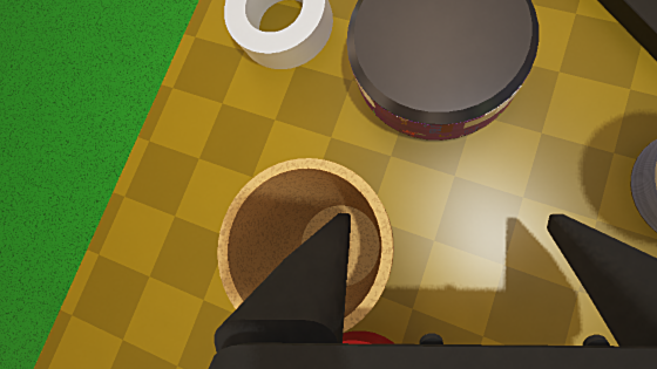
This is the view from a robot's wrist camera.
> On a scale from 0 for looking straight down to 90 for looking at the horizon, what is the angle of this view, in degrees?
16
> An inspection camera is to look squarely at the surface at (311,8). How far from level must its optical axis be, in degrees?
90
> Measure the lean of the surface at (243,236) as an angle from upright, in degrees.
3
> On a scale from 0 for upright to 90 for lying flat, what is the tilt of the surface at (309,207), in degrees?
10
